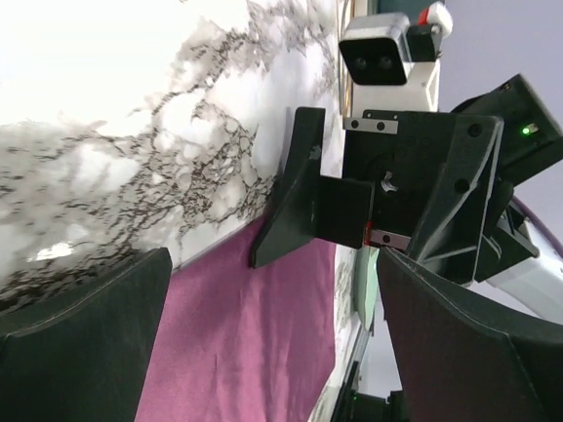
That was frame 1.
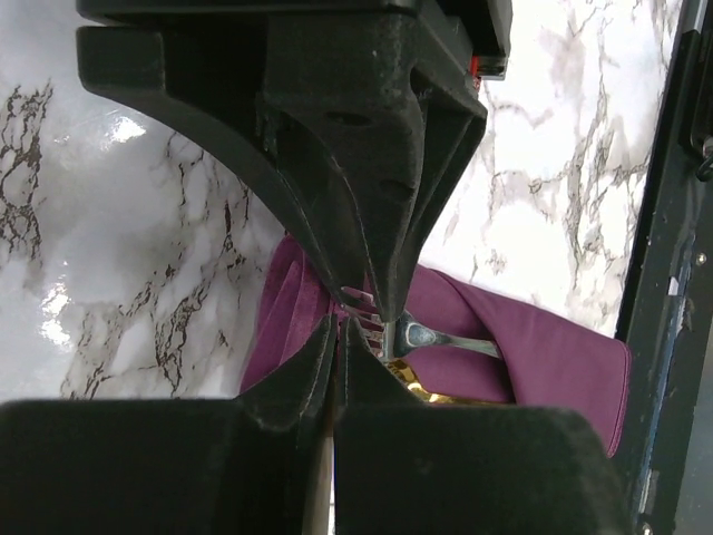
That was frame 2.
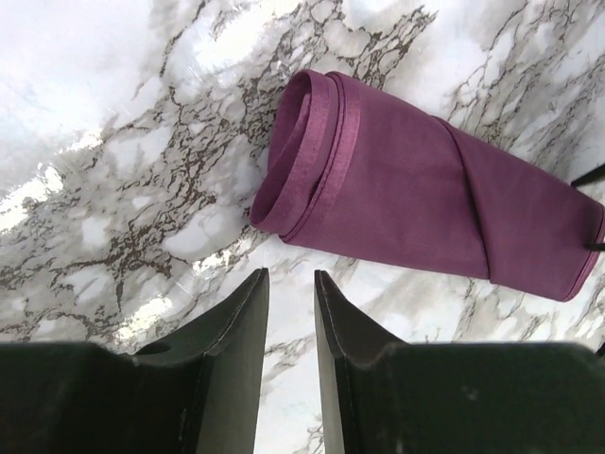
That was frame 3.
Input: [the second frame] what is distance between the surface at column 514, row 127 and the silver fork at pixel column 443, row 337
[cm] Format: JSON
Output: {"answer_cm": 15.0}
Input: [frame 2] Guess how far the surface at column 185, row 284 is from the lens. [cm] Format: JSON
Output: {"answer_cm": 18.0}
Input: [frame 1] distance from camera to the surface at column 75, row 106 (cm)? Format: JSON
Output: {"answer_cm": 11.5}
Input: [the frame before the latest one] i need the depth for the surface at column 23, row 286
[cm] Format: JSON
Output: {"answer_cm": 15.3}
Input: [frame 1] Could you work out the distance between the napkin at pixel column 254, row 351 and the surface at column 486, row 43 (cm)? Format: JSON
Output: {"answer_cm": 73.6}
